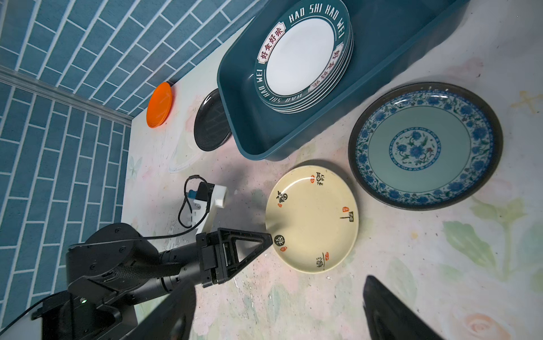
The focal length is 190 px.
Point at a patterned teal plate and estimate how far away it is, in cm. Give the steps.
Location: (427, 139)
Edges: (425, 82), (425, 209)
Size in the image = 209 - 82 = 127 px
Physical size ≈ 14.8 cm
Distance from the camera = focal length * physical size / size in the image = 190 * 14.8 / 127 = 22.1 cm
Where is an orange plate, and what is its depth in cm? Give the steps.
Location: (159, 106)
Edges: (152, 127), (167, 82)
Size in the image = sqrt((167 - 152)^2 + (127 - 82)^2) = 47 px
Physical size ≈ 15.0 cm
Distance from the camera = focal length * physical size / size in the image = 190 * 15.0 / 47 = 60.6 cm
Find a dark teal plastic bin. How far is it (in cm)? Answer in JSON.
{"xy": [398, 29], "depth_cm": 28.3}
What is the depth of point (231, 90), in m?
0.404
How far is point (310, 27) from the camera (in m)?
0.335
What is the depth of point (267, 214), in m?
0.337
